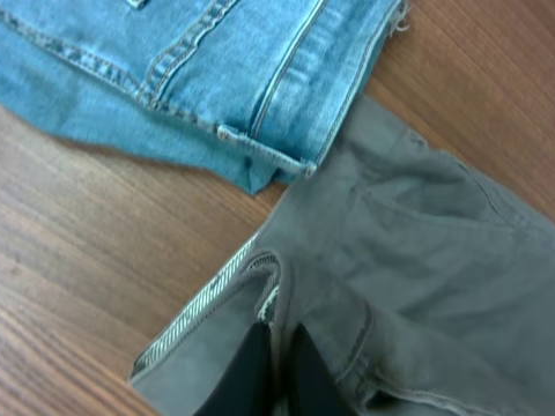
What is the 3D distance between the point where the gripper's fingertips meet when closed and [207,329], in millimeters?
137

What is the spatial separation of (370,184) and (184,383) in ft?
0.570

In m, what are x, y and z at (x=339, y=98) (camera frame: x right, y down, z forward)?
(0.030, -0.052, 0.179)

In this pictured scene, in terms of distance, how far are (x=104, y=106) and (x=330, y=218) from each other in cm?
15.1

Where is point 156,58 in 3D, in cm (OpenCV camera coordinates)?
(-5.8, -7.2, 18.1)

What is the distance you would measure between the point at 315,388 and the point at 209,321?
0.169 m

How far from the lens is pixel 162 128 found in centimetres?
20.4

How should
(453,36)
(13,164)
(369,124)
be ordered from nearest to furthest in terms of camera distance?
(13,164) → (369,124) → (453,36)

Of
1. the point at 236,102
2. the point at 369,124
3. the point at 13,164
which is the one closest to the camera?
the point at 236,102

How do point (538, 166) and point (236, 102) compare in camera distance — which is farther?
point (538, 166)

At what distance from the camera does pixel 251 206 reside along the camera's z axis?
0.239 meters

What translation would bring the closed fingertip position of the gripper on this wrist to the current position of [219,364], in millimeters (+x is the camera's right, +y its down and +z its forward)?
(-35, 59, 127)

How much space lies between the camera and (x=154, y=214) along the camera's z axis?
0.732 ft

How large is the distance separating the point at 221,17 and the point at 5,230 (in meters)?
0.161

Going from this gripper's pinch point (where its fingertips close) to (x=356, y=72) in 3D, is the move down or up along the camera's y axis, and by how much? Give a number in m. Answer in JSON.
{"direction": "up", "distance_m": 0.102}

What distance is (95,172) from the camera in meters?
0.215

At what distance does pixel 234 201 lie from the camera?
0.236 m

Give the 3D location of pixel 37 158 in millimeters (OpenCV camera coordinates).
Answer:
(-133, -27, 207)

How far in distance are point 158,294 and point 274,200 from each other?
0.297 feet

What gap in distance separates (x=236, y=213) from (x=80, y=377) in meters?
0.129

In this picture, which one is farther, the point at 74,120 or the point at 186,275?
the point at 186,275

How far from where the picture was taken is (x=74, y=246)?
21.1 centimetres

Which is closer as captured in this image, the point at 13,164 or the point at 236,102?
the point at 236,102

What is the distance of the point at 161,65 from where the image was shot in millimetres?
182

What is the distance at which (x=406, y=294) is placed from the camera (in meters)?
0.272

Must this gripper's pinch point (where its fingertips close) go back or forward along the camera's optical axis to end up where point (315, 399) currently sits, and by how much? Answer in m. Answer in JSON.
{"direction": "back", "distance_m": 0.036}

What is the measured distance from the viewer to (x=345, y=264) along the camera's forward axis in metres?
0.258
